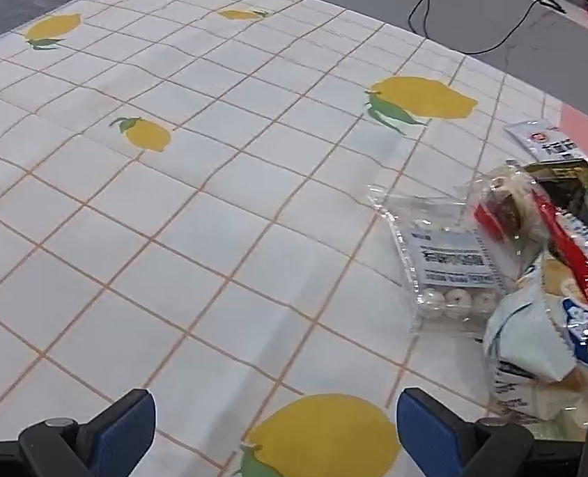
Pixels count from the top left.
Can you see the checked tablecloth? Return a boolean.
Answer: true
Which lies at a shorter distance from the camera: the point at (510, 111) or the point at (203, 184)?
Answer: point at (203, 184)
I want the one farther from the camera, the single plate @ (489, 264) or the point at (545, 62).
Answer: not in the image
